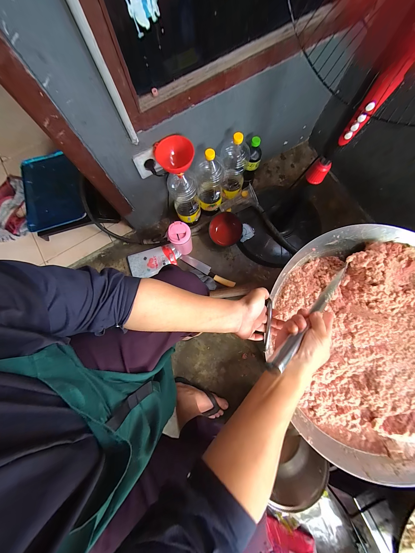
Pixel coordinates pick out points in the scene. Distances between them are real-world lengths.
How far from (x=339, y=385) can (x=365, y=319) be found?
7.14 inches

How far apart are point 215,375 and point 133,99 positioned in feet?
2.908

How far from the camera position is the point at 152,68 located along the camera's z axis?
40.8 cm

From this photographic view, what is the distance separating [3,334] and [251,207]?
809 millimetres

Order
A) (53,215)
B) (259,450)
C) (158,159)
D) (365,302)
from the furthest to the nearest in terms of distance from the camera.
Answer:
1. (53,215)
2. (158,159)
3. (365,302)
4. (259,450)

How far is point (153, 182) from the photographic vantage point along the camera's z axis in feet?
2.094

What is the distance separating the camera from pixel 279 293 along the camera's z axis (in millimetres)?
525

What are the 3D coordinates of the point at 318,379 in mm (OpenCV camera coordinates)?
(285, 263, 474)

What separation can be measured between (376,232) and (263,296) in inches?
17.40

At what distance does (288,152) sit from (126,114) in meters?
0.803

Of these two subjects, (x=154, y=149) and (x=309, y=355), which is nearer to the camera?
(x=309, y=355)

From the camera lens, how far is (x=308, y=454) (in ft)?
2.110

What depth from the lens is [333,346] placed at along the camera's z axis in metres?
0.478

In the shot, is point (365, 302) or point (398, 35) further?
point (365, 302)

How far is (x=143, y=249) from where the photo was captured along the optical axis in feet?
2.800

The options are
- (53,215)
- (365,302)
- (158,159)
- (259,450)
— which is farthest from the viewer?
(53,215)

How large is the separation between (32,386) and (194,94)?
2.152 feet

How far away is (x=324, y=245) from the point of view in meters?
0.532

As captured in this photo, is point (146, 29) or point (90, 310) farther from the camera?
point (146, 29)

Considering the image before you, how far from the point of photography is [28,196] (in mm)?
751

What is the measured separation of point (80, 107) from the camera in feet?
1.232

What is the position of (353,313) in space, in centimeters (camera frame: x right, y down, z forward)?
(37.3, 9.5, 47.4)

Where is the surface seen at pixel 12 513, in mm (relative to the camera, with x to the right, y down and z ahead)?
(-128, 155, 121)
